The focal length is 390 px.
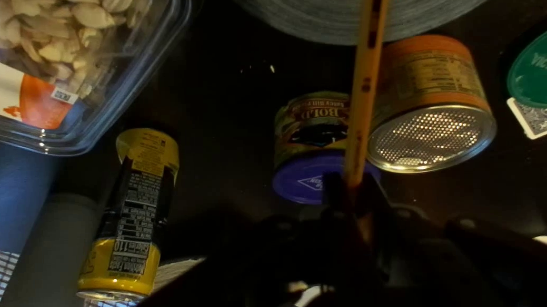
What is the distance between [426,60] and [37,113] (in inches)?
9.25

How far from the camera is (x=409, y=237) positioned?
4.23 inches

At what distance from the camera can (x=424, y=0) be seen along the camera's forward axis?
0.592ft

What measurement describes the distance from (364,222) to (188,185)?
344 mm

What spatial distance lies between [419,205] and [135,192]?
1.211 feet

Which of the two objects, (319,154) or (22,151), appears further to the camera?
(22,151)

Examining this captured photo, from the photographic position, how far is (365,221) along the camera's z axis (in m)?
0.141

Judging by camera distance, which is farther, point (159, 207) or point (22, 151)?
point (22, 151)

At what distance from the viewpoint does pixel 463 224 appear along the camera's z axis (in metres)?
0.117

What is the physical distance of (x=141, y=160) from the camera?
1.077 feet

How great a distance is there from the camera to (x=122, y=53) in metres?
0.189

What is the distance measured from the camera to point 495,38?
26.1 cm

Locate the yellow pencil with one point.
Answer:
(366,74)

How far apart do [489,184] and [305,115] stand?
296 millimetres

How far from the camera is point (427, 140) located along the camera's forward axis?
25.4 cm

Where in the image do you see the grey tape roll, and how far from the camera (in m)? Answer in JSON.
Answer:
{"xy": [306, 13], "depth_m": 0.188}

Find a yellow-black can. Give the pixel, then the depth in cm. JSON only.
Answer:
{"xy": [134, 213], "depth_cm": 31.0}

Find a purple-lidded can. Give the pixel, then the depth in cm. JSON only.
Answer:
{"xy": [300, 174], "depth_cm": 29.6}

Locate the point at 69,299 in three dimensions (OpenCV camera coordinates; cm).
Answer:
(-21.7, 15.6, 41.7)

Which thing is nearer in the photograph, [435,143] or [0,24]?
[0,24]

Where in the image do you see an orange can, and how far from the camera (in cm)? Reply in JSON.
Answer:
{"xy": [428, 78], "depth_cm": 23.5}

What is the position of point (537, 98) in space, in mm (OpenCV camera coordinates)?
(202, -42, 292)
